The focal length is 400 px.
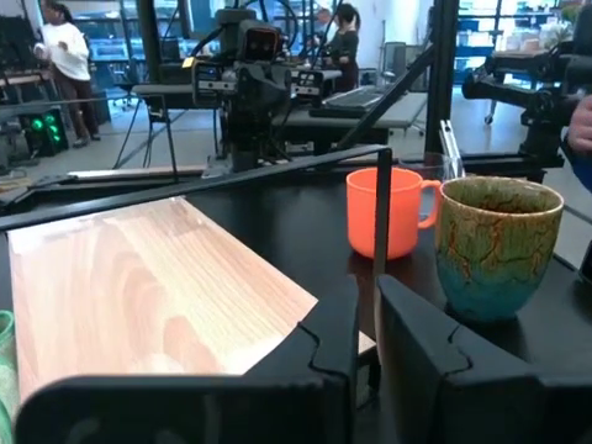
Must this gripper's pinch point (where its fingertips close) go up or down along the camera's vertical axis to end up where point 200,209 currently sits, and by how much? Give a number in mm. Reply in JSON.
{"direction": "up", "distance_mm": 41}

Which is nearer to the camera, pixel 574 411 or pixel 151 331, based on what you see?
pixel 574 411

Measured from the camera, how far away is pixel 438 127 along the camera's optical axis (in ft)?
2.453

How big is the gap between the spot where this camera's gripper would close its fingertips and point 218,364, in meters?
0.183

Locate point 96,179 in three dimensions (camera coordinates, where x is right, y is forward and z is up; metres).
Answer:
(-0.373, 0.782, 0.080)

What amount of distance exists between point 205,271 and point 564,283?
0.366 meters

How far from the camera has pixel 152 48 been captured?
3.849ft

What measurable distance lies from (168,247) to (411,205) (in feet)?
0.868

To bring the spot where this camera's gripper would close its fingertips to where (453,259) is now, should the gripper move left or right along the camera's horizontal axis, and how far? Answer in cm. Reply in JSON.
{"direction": "right", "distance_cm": 11.5}

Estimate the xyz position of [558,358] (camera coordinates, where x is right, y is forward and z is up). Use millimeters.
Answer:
(211, 301, -110)

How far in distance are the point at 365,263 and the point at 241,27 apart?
360 millimetres

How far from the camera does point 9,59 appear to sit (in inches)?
182.19

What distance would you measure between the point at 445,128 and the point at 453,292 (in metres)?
0.476

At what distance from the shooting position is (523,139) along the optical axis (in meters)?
0.850

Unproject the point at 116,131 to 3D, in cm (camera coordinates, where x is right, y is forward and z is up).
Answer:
(-232.3, 539.8, 117.9)

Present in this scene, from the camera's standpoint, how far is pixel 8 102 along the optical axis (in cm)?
451.5

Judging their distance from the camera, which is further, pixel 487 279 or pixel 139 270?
pixel 139 270

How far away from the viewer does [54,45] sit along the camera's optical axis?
4568mm

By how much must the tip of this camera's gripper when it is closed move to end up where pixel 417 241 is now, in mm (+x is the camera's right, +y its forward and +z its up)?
(131, 375, -3)

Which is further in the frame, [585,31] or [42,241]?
[585,31]

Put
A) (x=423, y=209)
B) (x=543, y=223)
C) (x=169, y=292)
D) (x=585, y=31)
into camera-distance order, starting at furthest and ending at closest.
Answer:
(x=585, y=31)
(x=423, y=209)
(x=169, y=292)
(x=543, y=223)

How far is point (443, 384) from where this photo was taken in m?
0.057

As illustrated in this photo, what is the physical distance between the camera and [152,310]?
322mm

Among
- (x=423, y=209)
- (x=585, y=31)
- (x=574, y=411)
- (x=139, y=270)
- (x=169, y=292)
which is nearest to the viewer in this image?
(x=574, y=411)

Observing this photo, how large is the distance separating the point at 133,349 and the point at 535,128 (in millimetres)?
846

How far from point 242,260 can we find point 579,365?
29.8cm

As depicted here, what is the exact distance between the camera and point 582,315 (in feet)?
1.135
